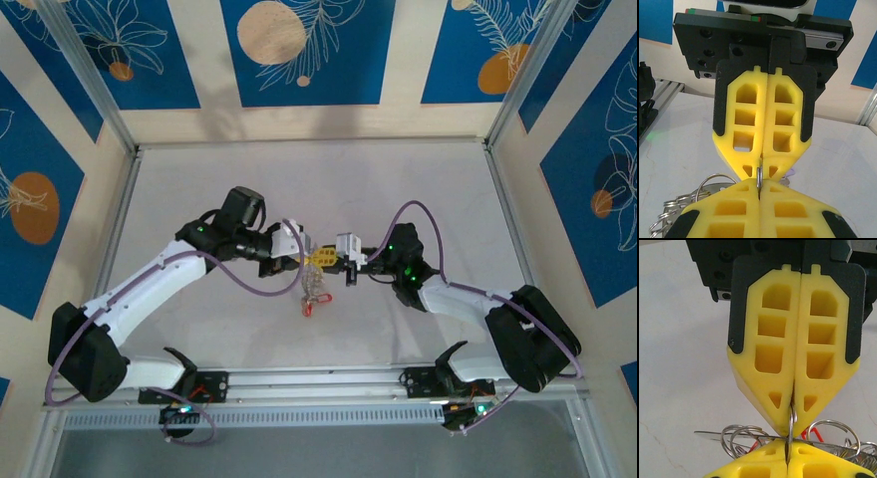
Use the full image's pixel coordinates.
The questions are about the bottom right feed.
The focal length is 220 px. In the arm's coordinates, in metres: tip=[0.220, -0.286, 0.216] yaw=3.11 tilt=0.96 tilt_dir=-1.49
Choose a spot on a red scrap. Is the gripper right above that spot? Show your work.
Red scrap: pixel (815, 431)
Where the gripper would land: (813, 475)
Error right in the image ≈ 0.007 m
Error up in the image ≈ 0.053 m
Image right, in the arm's axes = (cos(yaw), sin(yaw)) = (cos(3.11), sin(3.11)) = (-1.000, 0.032)
Image up, in the arm's axes = (-sin(yaw), cos(yaw)) = (-0.032, -1.000)
Move = error right · image right + error up · image up = 0.007 · (-1.000, 0.032) + 0.053 · (-0.032, -1.000) = (-0.009, -0.053) m
Target = tip + move = (0.220, -0.286) + (-0.009, -0.053) = (0.211, -0.339) m
Distance to move = √((-0.009)² + (-0.053)²) = 0.054 m
Lined up (within 0.02 m)? 0.054 ≥ 0.02, so no
